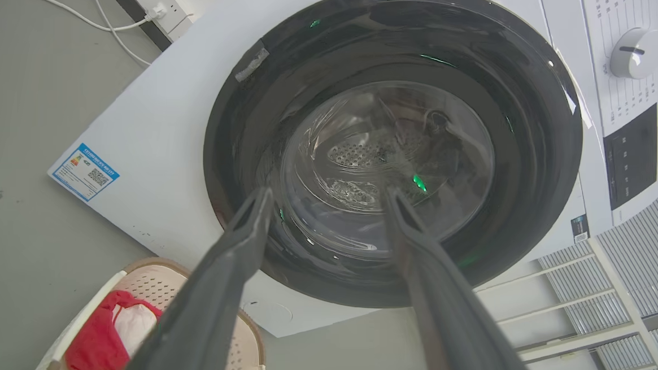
the spot at pixel <354, 191> depth estimate = 477 millimetres
camera depth of the spot at pixel <618, 20> = 302 millimetres
real distance the spot at pixel <539, 4> to the spot at pixel <492, 12> = 80 millimetres
